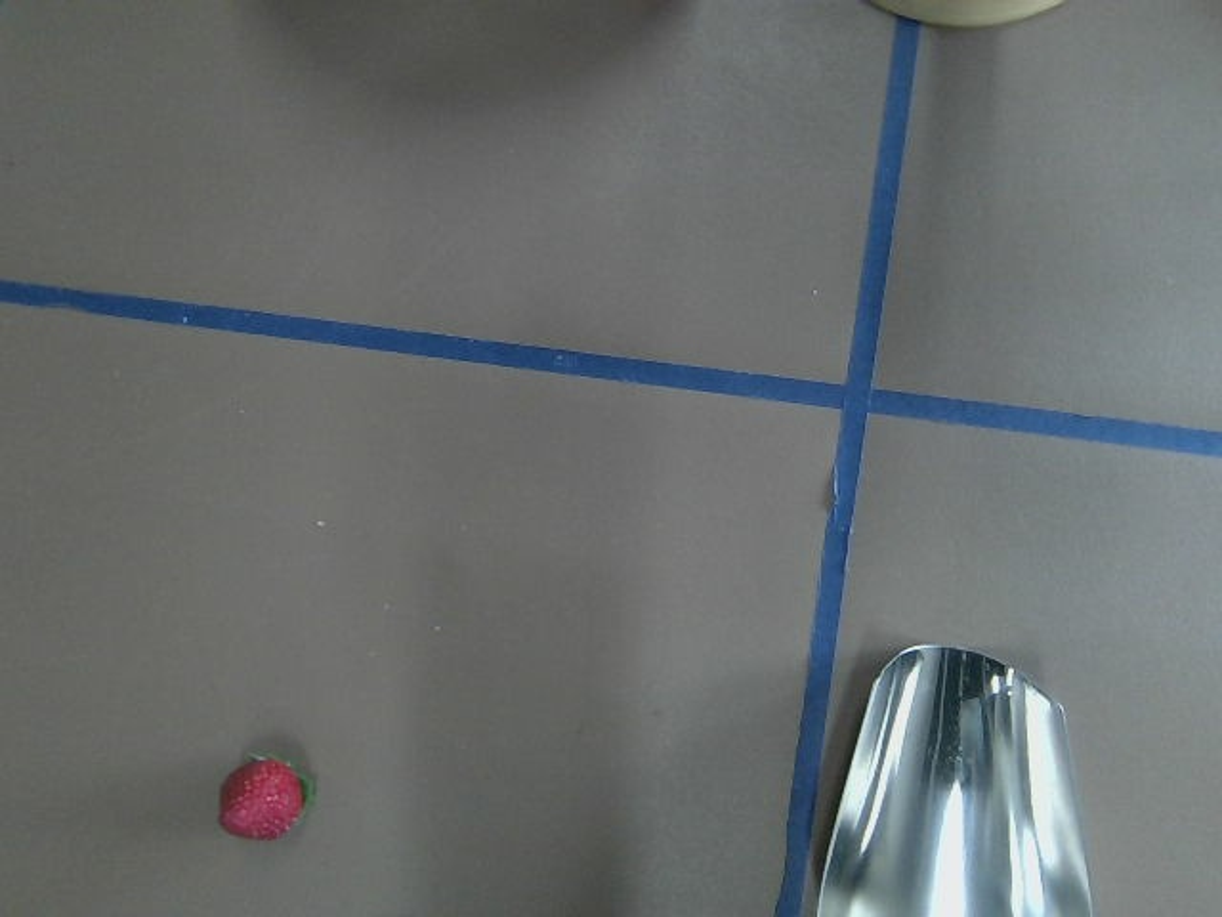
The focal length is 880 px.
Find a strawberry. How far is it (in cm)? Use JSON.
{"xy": [262, 795], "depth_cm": 34.6}
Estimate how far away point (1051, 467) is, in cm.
35.1
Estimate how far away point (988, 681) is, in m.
0.342
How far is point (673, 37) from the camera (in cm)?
36.9
